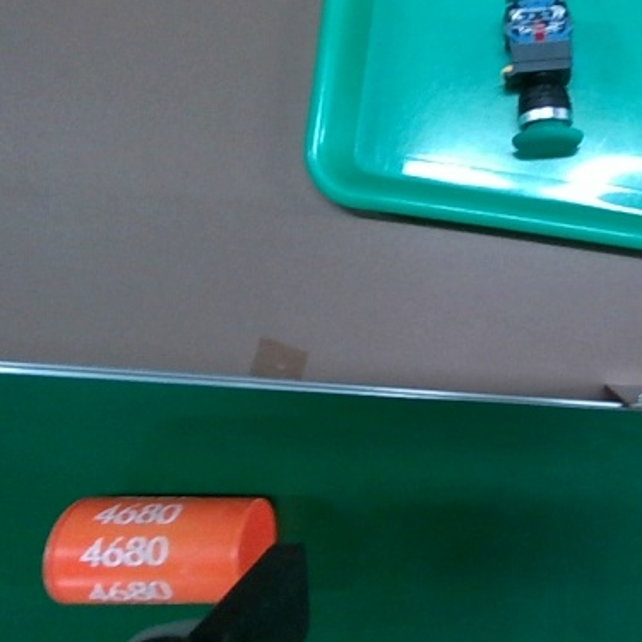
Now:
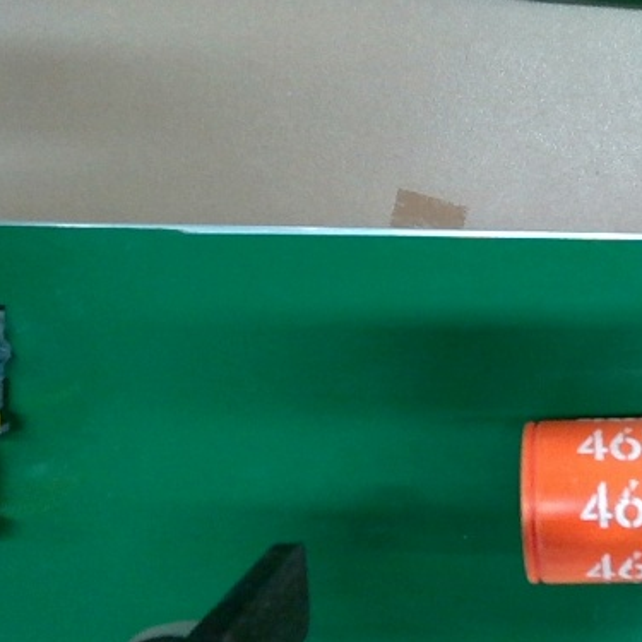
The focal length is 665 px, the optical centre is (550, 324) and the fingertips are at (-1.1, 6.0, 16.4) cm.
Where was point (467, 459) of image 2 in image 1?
[294, 526]
